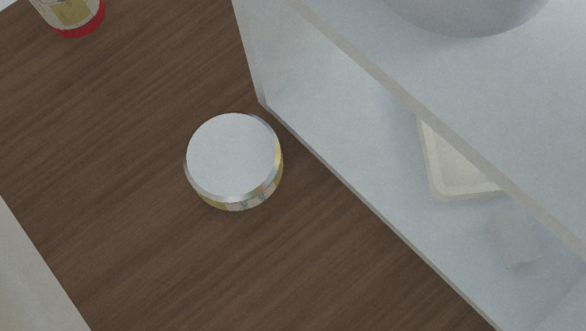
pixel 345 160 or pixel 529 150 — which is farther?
pixel 345 160

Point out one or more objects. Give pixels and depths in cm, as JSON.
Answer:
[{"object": "can", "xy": [233, 161], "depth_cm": 47.9}]

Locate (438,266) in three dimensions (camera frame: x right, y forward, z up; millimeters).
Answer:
(119, 459, -82)

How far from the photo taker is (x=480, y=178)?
18.86 inches

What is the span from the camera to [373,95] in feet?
1.692

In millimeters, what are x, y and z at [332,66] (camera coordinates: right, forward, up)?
(37, 529, 93)

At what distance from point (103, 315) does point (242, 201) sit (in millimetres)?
152

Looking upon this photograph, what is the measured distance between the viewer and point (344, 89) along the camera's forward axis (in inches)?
20.45

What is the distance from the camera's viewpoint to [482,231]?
466 millimetres

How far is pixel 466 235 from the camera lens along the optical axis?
466mm

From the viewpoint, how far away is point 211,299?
47.5 centimetres

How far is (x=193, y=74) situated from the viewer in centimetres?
55.1

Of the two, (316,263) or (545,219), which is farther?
(316,263)

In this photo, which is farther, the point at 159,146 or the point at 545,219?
the point at 159,146

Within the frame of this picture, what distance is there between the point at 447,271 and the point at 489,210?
0.210 ft

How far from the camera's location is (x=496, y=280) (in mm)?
452

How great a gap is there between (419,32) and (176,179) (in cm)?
29.4

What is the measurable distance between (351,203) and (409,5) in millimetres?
244
